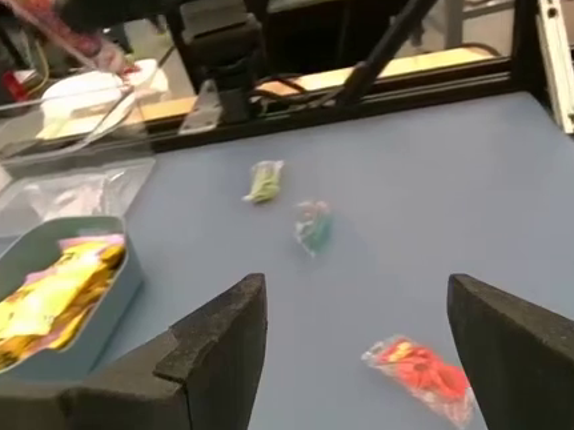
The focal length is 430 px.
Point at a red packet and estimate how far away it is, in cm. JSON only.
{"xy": [432, 380], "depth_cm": 25.9}
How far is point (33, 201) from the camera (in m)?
0.54
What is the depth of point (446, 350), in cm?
27.8
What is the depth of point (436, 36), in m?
2.21
